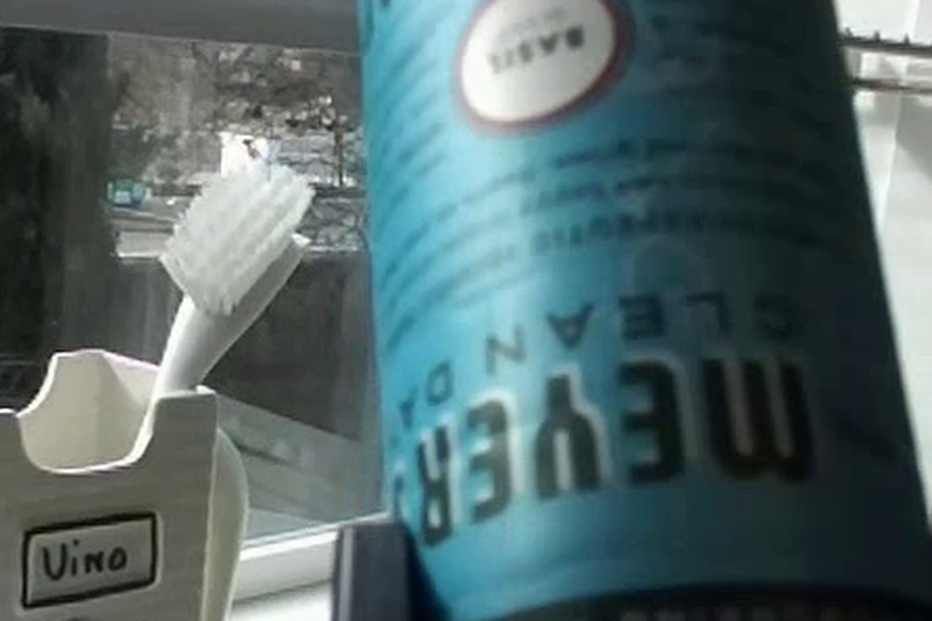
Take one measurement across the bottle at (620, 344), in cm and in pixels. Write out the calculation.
Actual size ~ 5.2 cm
Opposite edges: (383, 390), (884, 294)
Size in pixels = sqrt((884 - 383)**2 + (390 - 294)**2) = 510 px
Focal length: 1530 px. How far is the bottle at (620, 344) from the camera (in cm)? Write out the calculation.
Depth = focal length * actual size / size in pixels = 1530 * 5.2 / 510 = 15.6 cm
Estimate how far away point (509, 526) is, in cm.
14.3
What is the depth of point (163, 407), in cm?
55.9
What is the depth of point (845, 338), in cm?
14.9
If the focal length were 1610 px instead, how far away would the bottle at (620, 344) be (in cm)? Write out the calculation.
Depth = focal length * actual size / size in pixels = 1610 * 5.2 / 510 = 16.4 cm
